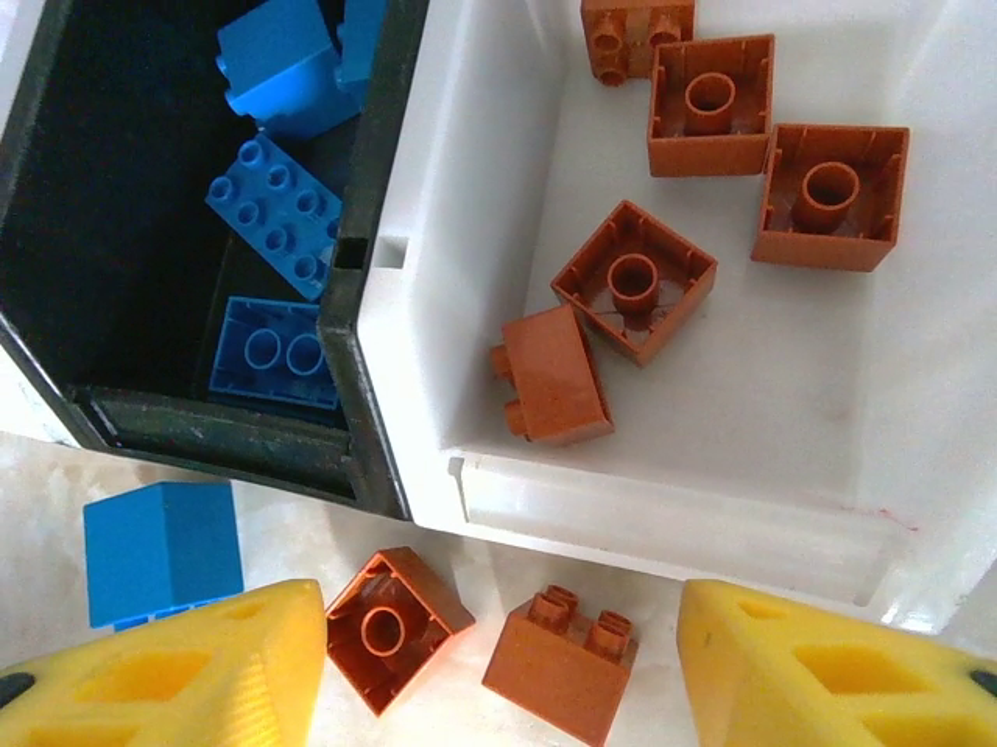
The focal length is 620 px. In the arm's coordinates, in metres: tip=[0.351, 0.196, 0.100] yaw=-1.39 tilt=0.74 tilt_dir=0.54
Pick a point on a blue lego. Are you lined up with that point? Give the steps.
Blue lego: at (161, 540)
Going straight down, the gripper lands at: (595, 569)
Offset right in the picture ≈ -0.126 m
Offset up in the picture ≈ 0.008 m
Picture right, in the arm's axes = (cos(yaw), sin(yaw)) = (cos(-1.39), sin(-1.39)) = (0.180, -0.984)
Picture up, in the arm's axes = (-sin(yaw), cos(yaw)) = (0.984, 0.180)
Move = offset right × picture right + offset up × picture up = -0.126 × (0.180, -0.984) + 0.008 × (0.984, 0.180) = (-0.015, 0.125) m
New position = tip + move = (0.351, 0.196) + (-0.015, 0.125) = (0.336, 0.321) m
Length of the move = √((-0.015)² + 0.125²) = 0.126 m
Lined up (within 0.02 m)? 0.126 ≥ 0.02, so no
